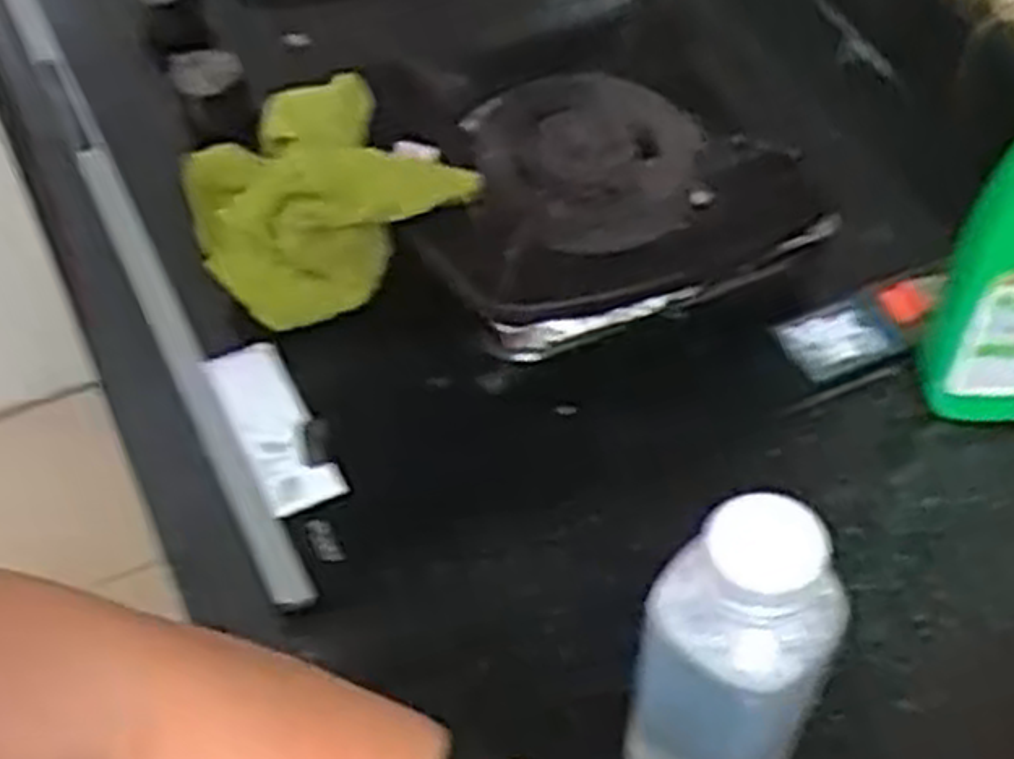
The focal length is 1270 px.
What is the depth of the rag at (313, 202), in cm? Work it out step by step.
Edges: (259, 326), (437, 153)
Real span: about 13.2 cm
Apparent span = sqrt((437 - 259)^2 + (326 - 153)^2) = 248 px
Distance from the camera = focal length * real span / apparent span = 1270 * 13.2 / 248 = 67.6 cm
